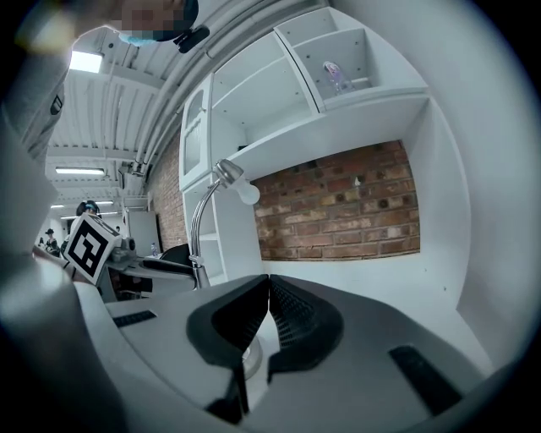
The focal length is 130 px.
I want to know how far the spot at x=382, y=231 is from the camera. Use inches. 16.6 in
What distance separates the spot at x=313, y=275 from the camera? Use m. 0.502 m
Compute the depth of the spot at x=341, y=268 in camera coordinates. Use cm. 45.0 cm
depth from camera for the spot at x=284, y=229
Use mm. 644 mm
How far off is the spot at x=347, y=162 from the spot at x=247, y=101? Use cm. 51.7 cm
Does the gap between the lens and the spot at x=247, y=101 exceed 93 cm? Nope
